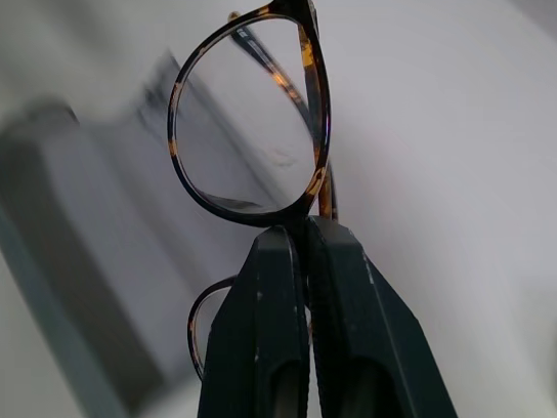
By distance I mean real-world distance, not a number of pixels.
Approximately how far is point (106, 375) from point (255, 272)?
0.445 feet

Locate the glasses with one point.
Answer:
(251,112)

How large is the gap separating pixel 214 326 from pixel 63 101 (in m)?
0.209

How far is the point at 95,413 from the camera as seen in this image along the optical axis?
16.3cm

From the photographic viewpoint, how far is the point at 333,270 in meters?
0.071

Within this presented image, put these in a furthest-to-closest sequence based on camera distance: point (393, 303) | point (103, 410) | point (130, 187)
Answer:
point (130, 187) > point (103, 410) > point (393, 303)

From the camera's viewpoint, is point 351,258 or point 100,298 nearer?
point 351,258

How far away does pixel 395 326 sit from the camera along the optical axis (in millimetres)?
65

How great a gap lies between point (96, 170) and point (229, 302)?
6.75 inches

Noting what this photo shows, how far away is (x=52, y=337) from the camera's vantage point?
17.2 centimetres

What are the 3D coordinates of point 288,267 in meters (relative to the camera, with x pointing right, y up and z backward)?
(0.002, -0.010, -0.072)

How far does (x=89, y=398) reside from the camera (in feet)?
0.542

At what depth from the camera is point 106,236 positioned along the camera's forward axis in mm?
199

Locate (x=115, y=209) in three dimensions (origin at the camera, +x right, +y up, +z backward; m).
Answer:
(-0.084, 0.000, -0.205)

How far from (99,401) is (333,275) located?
0.476ft

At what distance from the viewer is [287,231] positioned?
0.097 m

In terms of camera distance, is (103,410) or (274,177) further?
(274,177)

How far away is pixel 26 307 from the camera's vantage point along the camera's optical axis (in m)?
0.174
